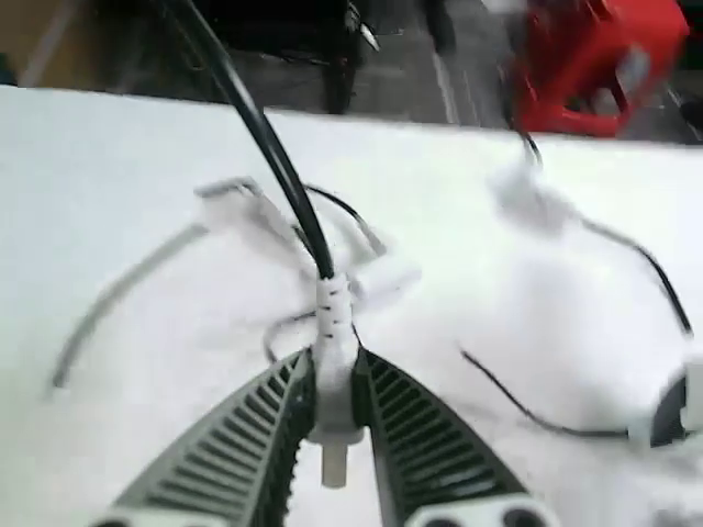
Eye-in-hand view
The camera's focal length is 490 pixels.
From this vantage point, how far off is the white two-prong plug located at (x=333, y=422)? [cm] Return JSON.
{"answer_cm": 12.7}
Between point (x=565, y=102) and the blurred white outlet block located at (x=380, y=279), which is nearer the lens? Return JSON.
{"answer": "blurred white outlet block located at (x=380, y=279)"}
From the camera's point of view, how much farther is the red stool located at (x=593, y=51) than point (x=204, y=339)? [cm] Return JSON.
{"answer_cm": 105.4}
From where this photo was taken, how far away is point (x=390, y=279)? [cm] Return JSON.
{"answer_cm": 33.9}
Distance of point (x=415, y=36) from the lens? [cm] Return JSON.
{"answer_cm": 177.3}
